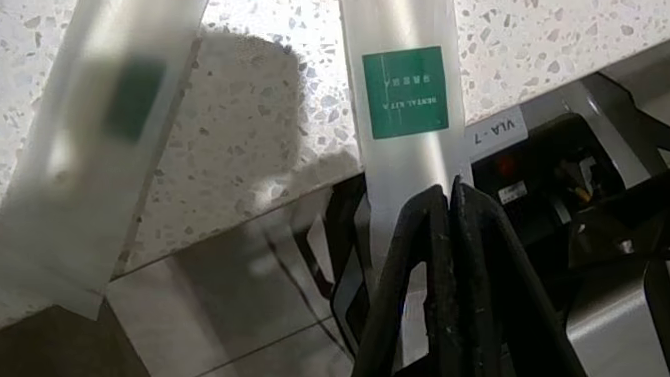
Prompt: At what distance from the camera does the spot at <64, 205> appear (millimetres)? Roughly is fine.
Response: The depth is 217 mm.

Prompt: Relative to the camera, is the spot at <416, 144> farther off than the spot at <641, 310>? (Y/N)
Response: N

Prompt: When you look at this photo, can you tell me which of the two, the spot at <638, 356> or the spot at <609, 52>, is positioned farther away from the camera that took it?
Response: The spot at <638, 356> is more distant.

Prompt: depth of the spot at <208, 22>
Use millimetres. Roughly is fine.
Response: Maybe 222 mm.

